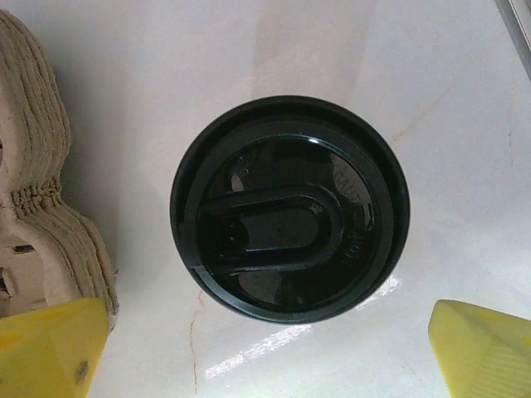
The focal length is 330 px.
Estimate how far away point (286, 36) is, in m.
0.211
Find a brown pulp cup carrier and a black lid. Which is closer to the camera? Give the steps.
Brown pulp cup carrier: at (54, 257), depth: about 16.7 cm
Black lid: at (290, 205), depth: about 11.0 cm
Comparison: 11.0 < 16.7
Closer: black lid
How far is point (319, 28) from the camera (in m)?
0.209
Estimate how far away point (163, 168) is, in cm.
23.2
